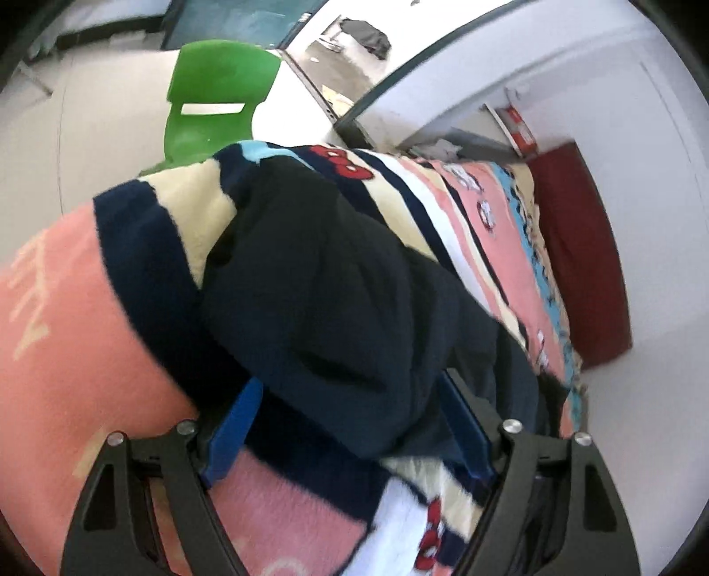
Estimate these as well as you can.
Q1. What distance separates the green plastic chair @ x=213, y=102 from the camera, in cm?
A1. 38.7

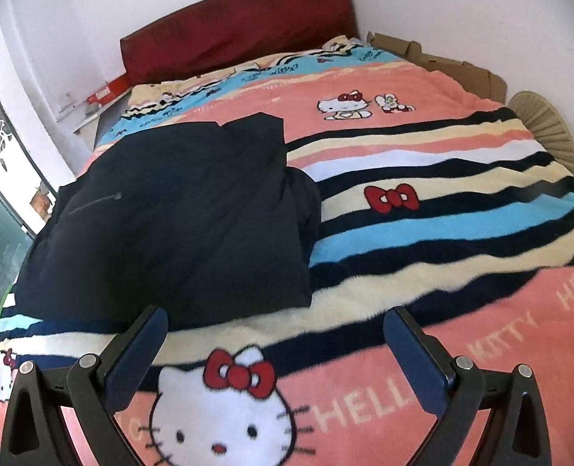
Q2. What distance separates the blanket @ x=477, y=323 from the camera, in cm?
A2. 18.3

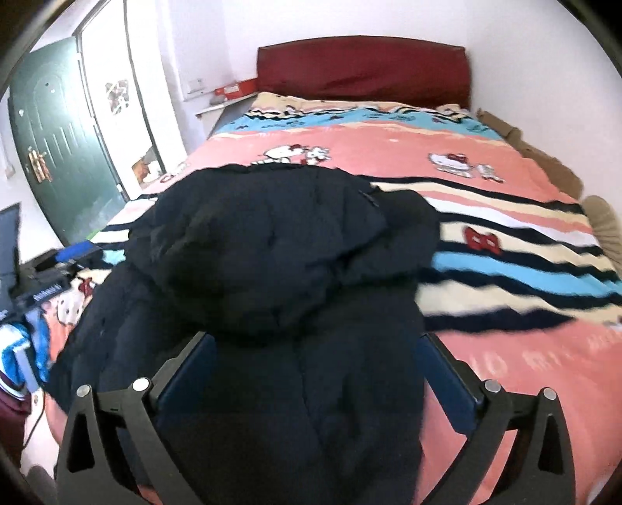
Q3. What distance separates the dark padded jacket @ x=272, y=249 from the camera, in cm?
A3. 21.7

